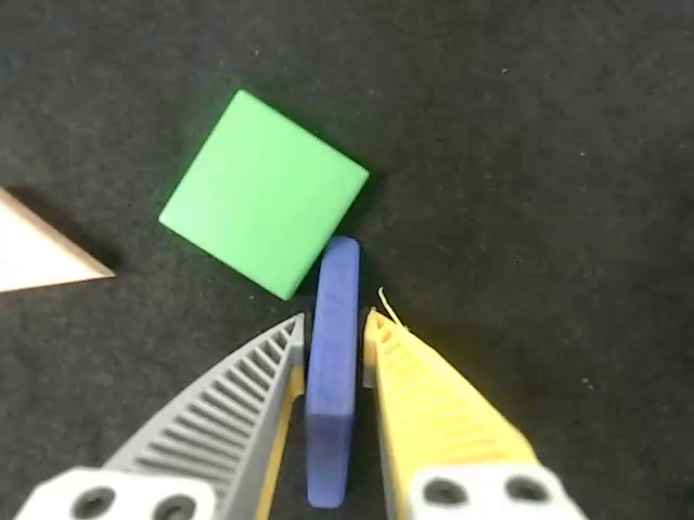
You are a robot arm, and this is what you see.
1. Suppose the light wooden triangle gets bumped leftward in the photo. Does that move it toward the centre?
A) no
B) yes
A)
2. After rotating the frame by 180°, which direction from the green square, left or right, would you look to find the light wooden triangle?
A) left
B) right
B)
